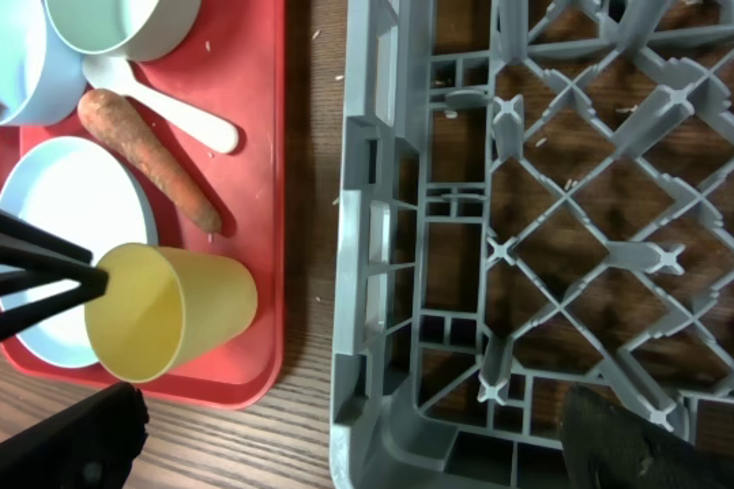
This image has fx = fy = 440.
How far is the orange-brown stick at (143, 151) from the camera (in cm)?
32.3
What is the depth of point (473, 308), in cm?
24.9
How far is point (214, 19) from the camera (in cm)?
31.8
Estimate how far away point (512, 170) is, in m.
0.244
